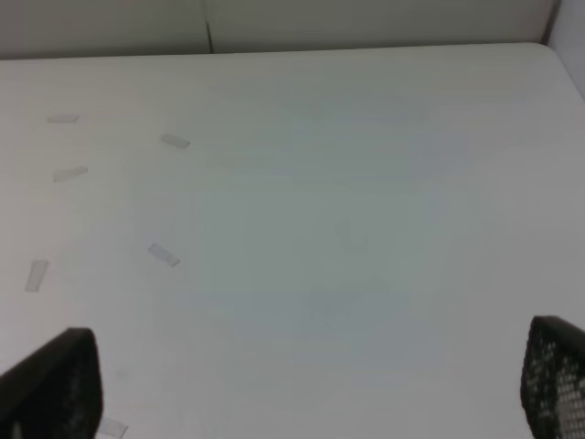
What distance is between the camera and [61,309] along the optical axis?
43.9 cm

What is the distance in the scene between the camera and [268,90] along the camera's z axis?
62.6 centimetres

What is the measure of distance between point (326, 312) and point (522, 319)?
148 millimetres

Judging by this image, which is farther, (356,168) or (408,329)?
(356,168)

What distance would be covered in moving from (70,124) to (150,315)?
0.870 ft

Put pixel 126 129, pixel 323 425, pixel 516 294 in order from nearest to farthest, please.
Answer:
1. pixel 323 425
2. pixel 516 294
3. pixel 126 129

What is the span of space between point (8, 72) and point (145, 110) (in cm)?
18.8

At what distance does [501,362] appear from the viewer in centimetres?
40.2

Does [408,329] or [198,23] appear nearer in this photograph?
[408,329]

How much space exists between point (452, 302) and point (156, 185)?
0.942 feet

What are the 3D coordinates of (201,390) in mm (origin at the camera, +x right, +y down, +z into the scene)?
(-65, 119, 392)

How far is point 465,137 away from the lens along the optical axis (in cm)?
56.6

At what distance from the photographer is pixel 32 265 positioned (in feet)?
1.54

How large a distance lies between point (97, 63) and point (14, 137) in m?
0.14

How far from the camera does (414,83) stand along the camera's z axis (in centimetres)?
63.0

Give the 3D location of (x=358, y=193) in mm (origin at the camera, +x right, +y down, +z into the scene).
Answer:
(60, -26, 517)

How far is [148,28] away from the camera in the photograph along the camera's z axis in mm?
657

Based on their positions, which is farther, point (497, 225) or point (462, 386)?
point (497, 225)

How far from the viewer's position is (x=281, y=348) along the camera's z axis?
0.41 m

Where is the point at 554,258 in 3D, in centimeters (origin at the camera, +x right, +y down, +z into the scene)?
(21.4, 3.1, 46.4)

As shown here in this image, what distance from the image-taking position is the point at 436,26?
0.67 metres

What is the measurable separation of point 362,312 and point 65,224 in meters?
0.27

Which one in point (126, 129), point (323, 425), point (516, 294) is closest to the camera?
point (323, 425)
